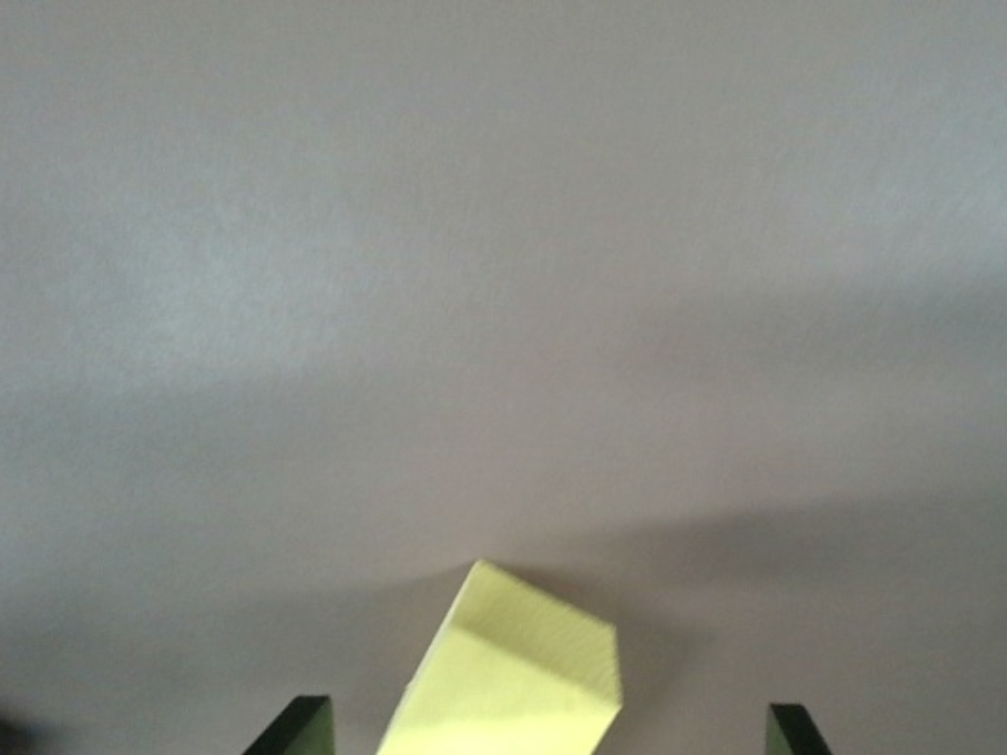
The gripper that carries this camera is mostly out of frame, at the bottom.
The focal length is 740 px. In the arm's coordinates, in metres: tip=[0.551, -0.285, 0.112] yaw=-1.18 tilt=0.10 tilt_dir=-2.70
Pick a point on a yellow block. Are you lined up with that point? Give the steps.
Yellow block: at (509, 702)
Spot straight below the gripper: (569, 570)
Offset right in the image ≈ -0.017 m
Offset up in the image ≈ -0.023 m
Image right, in the arm's axes = (cos(yaw), sin(yaw)) = (cos(-1.18), sin(-1.18)) = (0.381, -0.925)
Image up, in the arm's axes = (-sin(yaw), cos(yaw)) = (0.925, 0.381)
Move = offset right * image right + offset up * image up = -0.017 * (0.381, -0.925) + (-0.023) * (0.925, 0.381) = (-0.028, 0.007) m
Target = tip + move = (0.551, -0.285) + (-0.028, 0.007) = (0.523, -0.278) m
Length of the move = sqrt((-0.028)^2 + 0.007^2) = 0.029 m
Lined up (within 0.02 m)? 0.029 >= 0.02, so no
